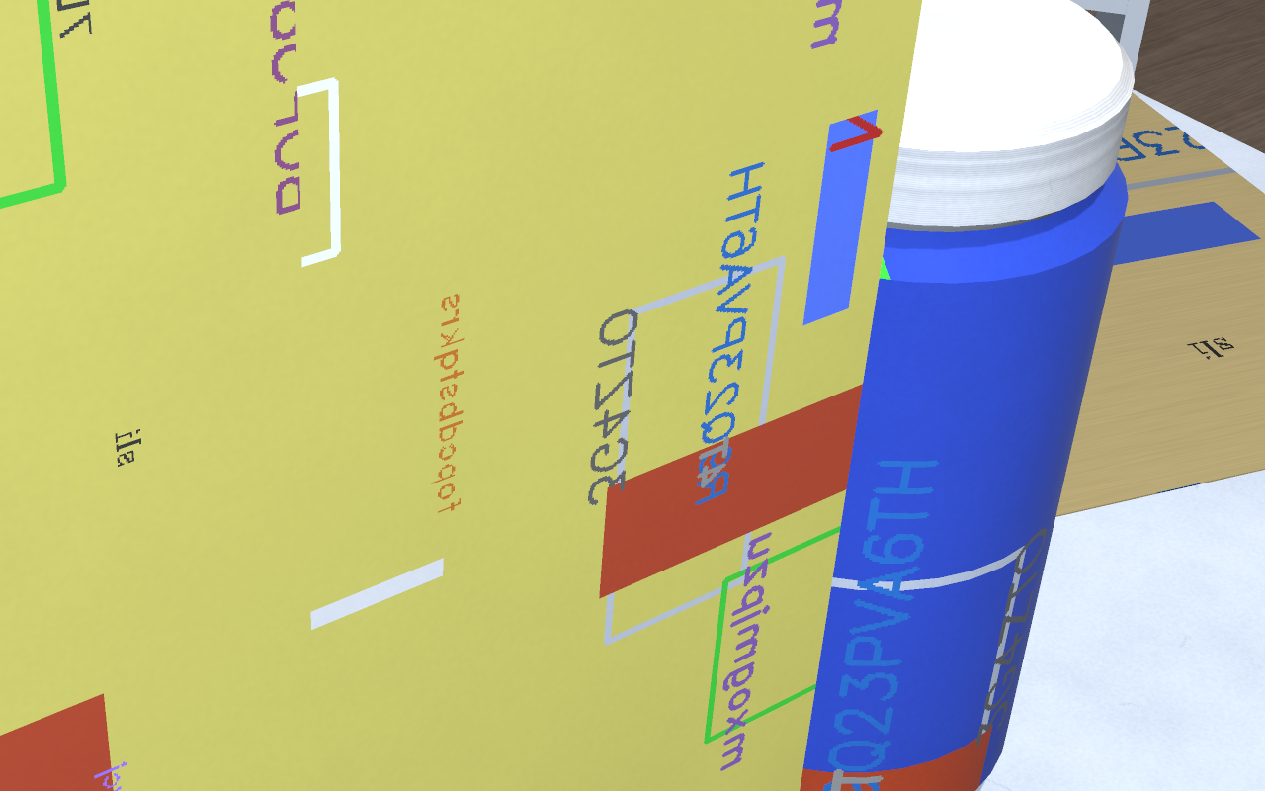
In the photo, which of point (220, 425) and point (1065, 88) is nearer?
point (220, 425)

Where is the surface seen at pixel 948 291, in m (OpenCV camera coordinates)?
(0.042, -0.014, 0.278)

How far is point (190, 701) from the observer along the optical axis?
19.2cm

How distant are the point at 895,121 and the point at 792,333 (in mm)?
25

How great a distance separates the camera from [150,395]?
17.2 centimetres

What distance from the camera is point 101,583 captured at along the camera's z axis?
179mm

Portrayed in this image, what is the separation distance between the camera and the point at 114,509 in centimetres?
17.5

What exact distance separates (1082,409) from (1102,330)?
3.4 centimetres

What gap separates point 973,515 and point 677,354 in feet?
0.341

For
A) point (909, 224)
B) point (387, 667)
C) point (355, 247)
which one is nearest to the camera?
point (355, 247)

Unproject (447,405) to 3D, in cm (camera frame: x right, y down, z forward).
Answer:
(-1.7, 0.1, 19.4)

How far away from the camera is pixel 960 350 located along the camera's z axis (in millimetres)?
284

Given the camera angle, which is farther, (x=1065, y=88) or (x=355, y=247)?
(x=1065, y=88)

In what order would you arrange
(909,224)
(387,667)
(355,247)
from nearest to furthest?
(355,247), (387,667), (909,224)

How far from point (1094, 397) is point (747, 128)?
0.270 m

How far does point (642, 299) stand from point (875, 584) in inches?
4.49

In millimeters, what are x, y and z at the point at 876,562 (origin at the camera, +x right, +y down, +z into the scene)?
(35, 24, 304)

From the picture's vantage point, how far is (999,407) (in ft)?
0.959

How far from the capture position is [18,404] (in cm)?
16.4

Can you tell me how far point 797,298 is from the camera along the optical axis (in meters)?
0.219

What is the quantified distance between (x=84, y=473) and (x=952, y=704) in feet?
0.606

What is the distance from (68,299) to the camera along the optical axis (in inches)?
6.39
